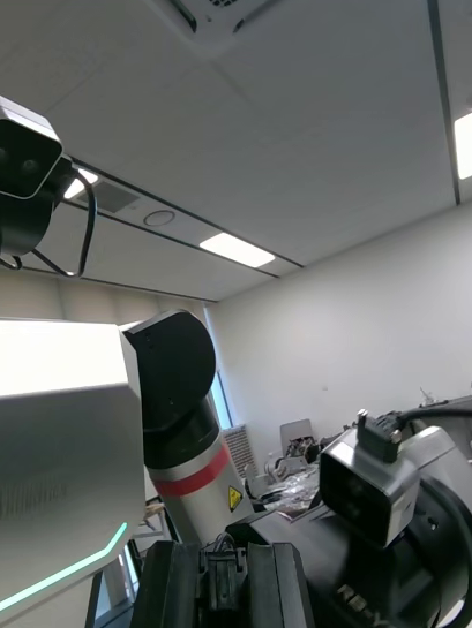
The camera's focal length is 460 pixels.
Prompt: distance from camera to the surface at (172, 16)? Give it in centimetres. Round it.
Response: approximately 197 centimetres

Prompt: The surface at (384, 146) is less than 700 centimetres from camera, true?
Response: yes

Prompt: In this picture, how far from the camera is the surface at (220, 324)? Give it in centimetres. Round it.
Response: approximately 624 centimetres

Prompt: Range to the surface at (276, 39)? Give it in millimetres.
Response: approximately 2224 millimetres

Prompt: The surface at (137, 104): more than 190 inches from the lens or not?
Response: no

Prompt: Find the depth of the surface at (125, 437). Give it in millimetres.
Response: approximately 295 millimetres

